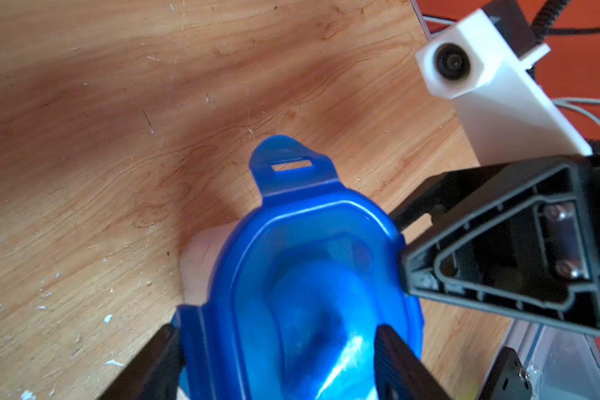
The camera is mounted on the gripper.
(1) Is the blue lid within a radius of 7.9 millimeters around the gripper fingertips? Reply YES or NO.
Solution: NO.
